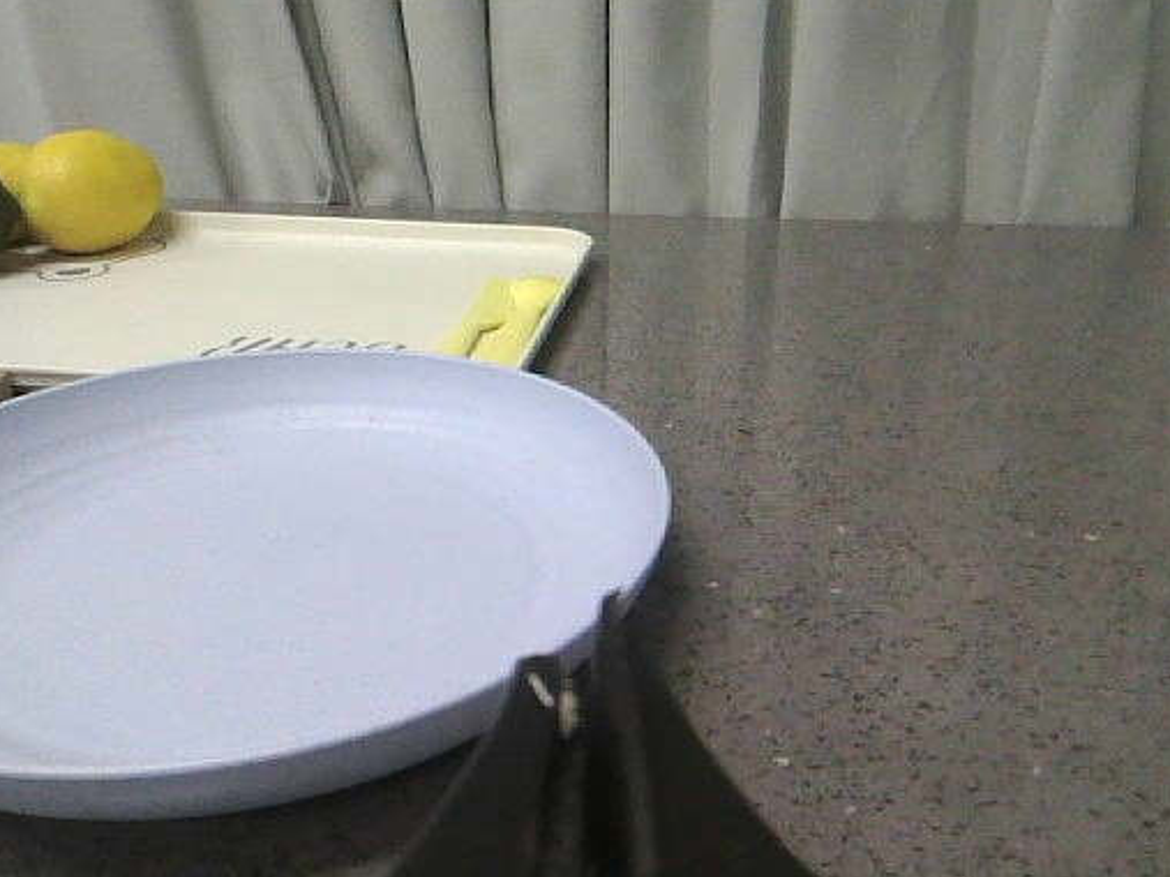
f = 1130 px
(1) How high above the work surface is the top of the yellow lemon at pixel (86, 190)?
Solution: 6.2 centimeters
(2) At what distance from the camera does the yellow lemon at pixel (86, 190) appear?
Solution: 60.7 centimeters
